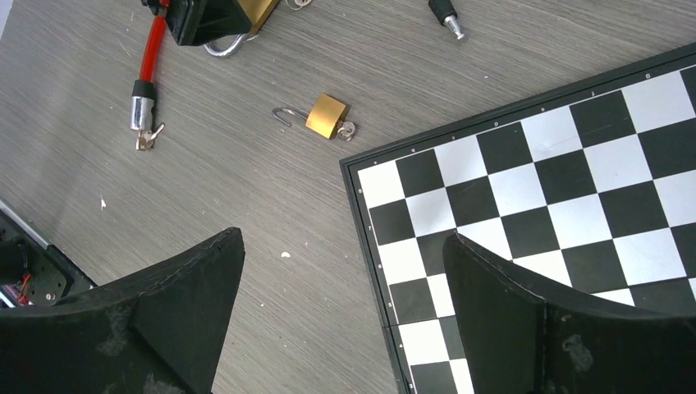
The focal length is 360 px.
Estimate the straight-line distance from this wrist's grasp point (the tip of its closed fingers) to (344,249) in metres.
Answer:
0.208

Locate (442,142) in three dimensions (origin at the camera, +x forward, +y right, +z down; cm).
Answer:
(30.5, 8.0, -4.8)

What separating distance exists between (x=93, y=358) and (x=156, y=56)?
46.5 centimetres

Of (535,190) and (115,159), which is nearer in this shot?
(535,190)

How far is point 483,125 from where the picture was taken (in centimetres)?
29.5

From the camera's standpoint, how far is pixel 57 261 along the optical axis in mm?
492

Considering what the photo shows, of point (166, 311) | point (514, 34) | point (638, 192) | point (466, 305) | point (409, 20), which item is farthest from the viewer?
point (409, 20)

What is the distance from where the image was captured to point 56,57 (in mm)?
501

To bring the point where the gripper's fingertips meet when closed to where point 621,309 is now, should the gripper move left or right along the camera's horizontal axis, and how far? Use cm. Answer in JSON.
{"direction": "right", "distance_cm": 5.9}

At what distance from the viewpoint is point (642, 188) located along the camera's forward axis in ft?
0.842

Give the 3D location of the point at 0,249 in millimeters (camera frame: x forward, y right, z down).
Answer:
(476, -473, 69)

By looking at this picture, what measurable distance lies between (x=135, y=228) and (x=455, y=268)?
445 millimetres

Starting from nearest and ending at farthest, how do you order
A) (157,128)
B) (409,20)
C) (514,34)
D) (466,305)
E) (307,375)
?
1. (466,305)
2. (514,34)
3. (409,20)
4. (307,375)
5. (157,128)

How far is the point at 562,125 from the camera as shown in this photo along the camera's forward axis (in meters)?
0.274

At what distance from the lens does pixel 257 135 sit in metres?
0.389

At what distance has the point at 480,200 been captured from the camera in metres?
0.293

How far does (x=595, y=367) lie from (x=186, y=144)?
17.42 inches

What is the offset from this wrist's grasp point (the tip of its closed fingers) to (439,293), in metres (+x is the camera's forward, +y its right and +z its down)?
(0.154, 0.080, 0.065)

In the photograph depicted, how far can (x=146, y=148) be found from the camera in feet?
1.437

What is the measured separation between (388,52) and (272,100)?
5.25 inches

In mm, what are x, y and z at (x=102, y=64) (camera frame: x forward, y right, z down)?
(470, -332, -179)

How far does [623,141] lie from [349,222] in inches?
9.19

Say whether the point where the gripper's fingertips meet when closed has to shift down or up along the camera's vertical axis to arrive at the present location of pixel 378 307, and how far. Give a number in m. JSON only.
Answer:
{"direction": "down", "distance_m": 0.083}

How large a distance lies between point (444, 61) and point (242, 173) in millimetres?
240

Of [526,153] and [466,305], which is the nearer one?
[466,305]

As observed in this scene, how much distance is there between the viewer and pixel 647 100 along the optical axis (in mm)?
257

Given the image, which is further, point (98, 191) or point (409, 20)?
point (98, 191)
